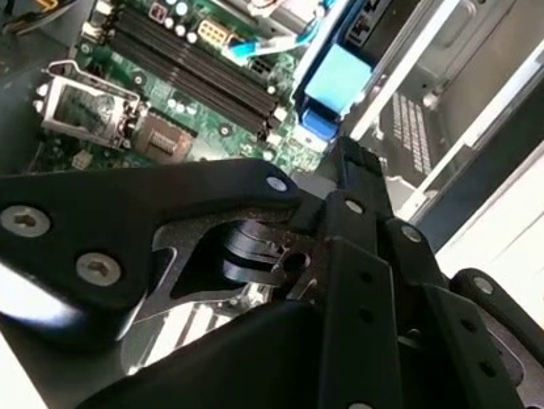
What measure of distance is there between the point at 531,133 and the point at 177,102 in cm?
28.1

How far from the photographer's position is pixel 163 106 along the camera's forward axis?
0.43m

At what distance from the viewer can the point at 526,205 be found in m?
0.43

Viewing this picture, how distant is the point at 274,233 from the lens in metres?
0.11

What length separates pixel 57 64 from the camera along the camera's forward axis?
0.40 m

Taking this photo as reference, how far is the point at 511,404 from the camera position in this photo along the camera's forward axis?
7.6 cm

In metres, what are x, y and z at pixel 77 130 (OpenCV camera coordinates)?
(-0.157, -0.060, 0.435)

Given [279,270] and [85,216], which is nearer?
[85,216]

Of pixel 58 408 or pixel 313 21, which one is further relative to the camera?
pixel 313 21

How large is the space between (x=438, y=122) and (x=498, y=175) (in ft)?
0.44

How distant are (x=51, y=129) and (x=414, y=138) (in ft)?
0.96

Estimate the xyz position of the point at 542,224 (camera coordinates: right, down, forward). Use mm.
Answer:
(236, 18, 434)

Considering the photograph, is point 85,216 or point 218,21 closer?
point 85,216

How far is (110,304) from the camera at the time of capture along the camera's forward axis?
7.1 cm

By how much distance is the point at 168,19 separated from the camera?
1.237 ft

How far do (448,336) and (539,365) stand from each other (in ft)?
0.09

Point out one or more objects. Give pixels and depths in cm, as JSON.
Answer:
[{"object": "disk", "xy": [353, 25], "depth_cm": 23.1}, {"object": "motherboard", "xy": [188, 39], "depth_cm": 38.9}]

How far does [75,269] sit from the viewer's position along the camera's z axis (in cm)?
7.3
